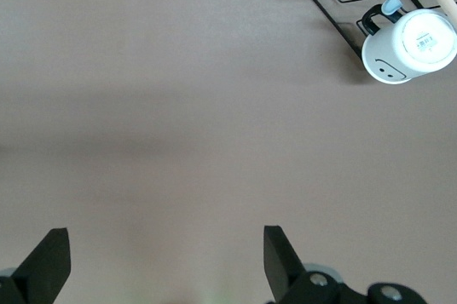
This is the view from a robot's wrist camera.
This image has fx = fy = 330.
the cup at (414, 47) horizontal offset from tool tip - right: 31.5 centimeters
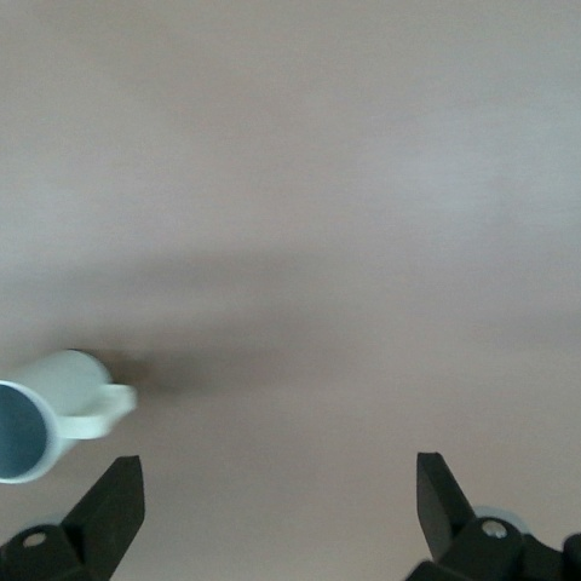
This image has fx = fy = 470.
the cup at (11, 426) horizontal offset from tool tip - left: 24.0 centimeters
